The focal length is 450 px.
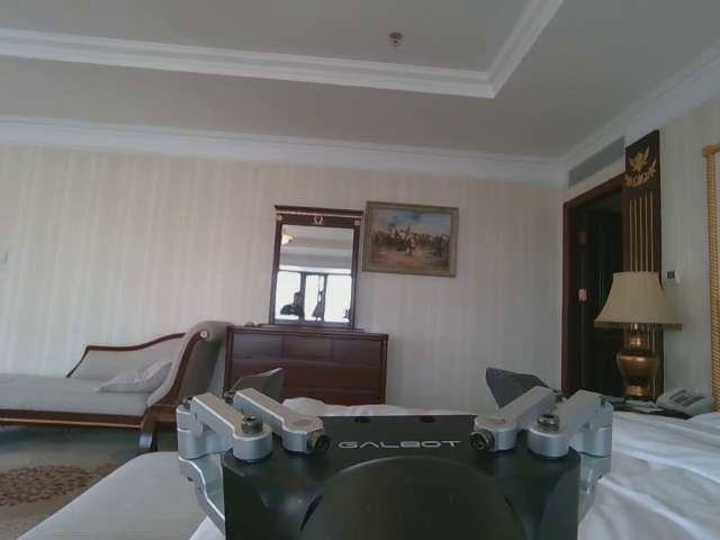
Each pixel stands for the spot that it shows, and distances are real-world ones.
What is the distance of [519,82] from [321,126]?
4.864ft

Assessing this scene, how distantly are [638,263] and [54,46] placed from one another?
3874mm

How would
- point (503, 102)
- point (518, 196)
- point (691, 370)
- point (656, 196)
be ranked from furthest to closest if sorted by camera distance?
1. point (518, 196)
2. point (503, 102)
3. point (656, 196)
4. point (691, 370)

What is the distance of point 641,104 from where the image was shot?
285.4cm

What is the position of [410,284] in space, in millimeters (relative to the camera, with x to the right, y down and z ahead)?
(398, 75, 3706)

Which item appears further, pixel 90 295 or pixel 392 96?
pixel 90 295

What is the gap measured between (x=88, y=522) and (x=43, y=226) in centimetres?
331.5

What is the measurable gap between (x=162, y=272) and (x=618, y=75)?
11.394 ft

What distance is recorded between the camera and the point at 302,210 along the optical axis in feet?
11.92

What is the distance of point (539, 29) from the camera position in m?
2.27

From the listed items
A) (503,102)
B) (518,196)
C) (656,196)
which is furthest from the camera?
(518,196)

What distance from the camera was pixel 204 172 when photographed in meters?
3.68

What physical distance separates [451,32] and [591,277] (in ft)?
7.38

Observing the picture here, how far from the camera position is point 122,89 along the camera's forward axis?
9.941 ft

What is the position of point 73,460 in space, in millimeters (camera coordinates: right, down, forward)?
(-1712, 1102, 2606)

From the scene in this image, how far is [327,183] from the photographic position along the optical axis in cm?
374.8

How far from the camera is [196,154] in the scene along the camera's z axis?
3.69 metres

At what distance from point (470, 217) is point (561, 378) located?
1.54 m

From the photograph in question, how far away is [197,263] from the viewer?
359.3cm

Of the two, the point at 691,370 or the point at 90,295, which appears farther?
the point at 90,295

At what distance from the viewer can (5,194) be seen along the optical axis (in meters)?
3.54

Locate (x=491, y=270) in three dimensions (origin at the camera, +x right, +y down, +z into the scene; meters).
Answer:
(1.093, -0.038, 3.766)

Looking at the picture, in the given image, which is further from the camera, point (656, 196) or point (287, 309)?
point (287, 309)
